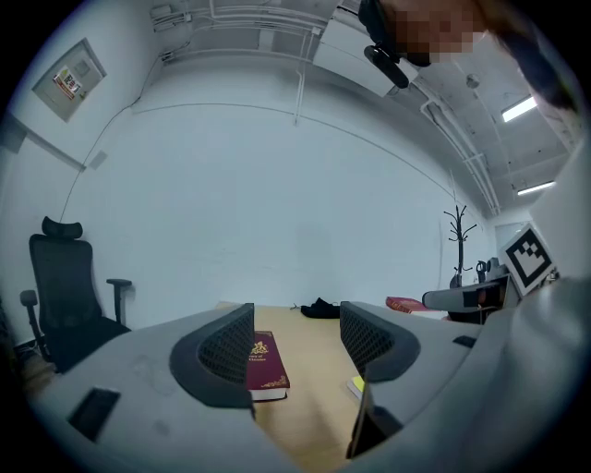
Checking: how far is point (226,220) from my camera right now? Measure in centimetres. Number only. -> 70.5
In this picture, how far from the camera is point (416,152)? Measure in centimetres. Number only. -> 129.4
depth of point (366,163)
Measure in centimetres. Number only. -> 100.1
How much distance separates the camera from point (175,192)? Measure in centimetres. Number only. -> 64.1
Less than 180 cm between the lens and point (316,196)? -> yes
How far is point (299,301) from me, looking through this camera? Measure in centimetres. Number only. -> 75.2
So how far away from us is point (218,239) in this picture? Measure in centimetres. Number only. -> 68.3
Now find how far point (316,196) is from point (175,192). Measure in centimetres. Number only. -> 85.0
